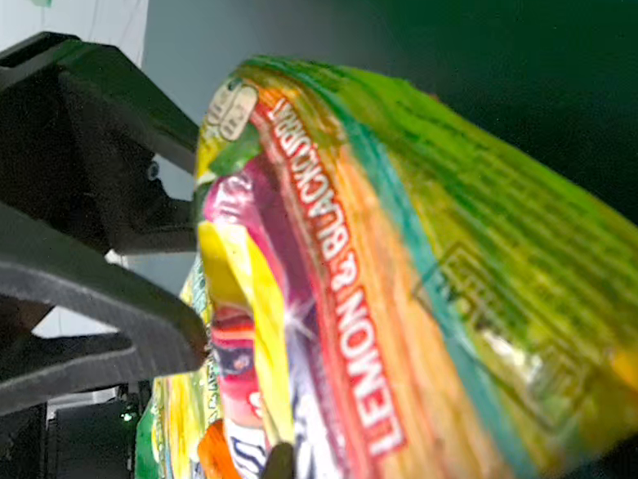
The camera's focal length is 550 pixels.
(1) How far off is the spot at pixel <354, 324> from whoever took this picture?
1. 3 in 2. 2 in
Solution: 1.
(2) Say the depth of the spot at pixel <73, 105>.
1. 14 in 2. 30 in 3. 65 in 4. 6 in
Solution: 4.
(3) farther from camera: the spot at pixel <3, 464> or the spot at pixel <242, 382>?
1. the spot at pixel <242, 382> 2. the spot at pixel <3, 464>
Solution: 2.
